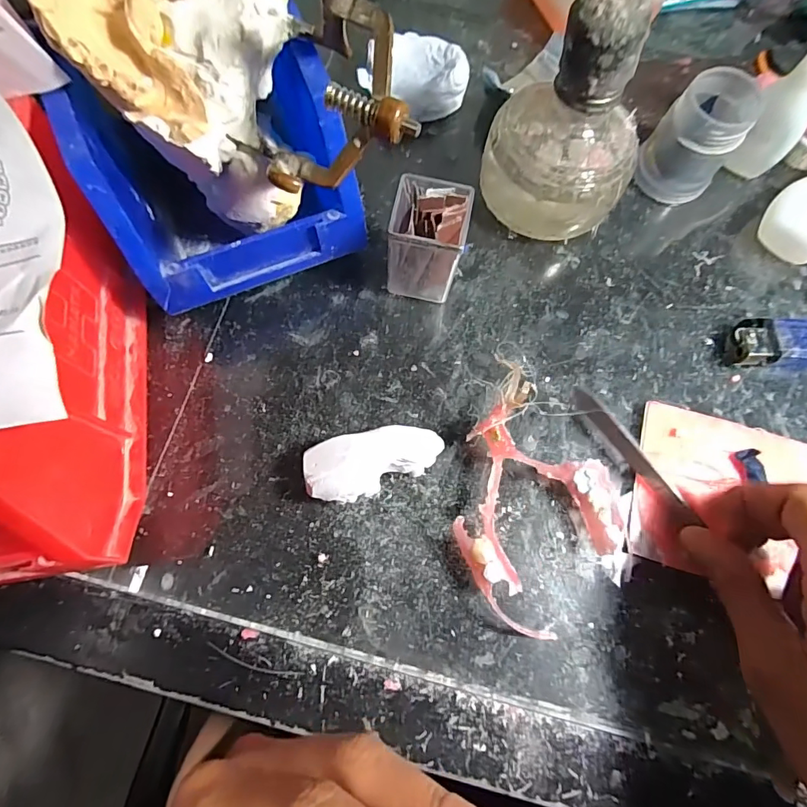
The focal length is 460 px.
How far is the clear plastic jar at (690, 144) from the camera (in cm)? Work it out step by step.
Endpoints: (746, 72), (649, 197)
True span ≈ 8.6 cm
Span in the image = √((746 − 649)² + (197 − 72)²) = 158 px
Distance from the camera = focal length × true span ÷ span in the image = 460 × 8.6 ÷ 158 = 25.0 cm
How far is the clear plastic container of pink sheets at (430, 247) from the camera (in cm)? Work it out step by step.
Endpoints: (438, 179), (413, 299)
True span ≈ 6.0 cm
Span in the image = √((438 − 413)² + (299 − 179)²) = 123 px
Distance from the camera = focal length × true span ÷ span in the image = 460 × 6.0 ÷ 123 = 22.4 cm
